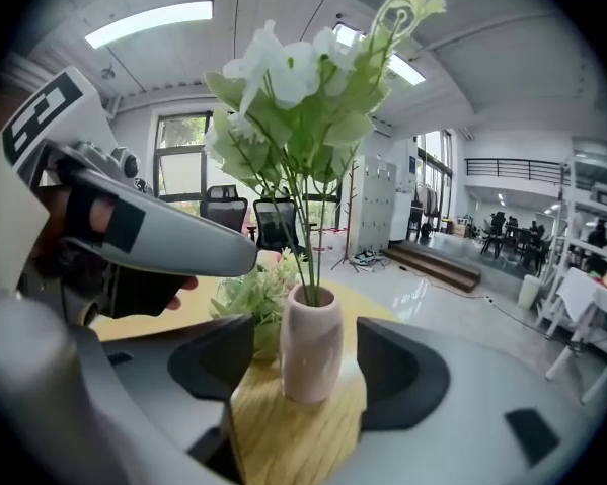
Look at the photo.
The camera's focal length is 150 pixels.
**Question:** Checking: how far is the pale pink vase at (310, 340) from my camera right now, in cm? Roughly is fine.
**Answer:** Roughly 9 centimeters.

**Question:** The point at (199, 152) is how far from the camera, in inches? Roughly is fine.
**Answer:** Depth: 80 inches.

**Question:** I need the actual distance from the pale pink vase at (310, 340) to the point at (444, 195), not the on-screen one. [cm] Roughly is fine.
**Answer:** Best guess: 702 centimeters.

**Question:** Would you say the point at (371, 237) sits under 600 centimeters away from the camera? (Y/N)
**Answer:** Y.

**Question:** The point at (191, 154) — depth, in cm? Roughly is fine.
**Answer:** The point at (191, 154) sits about 200 centimeters away.

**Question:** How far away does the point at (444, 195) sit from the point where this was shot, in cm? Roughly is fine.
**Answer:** 438 centimeters, roughly.

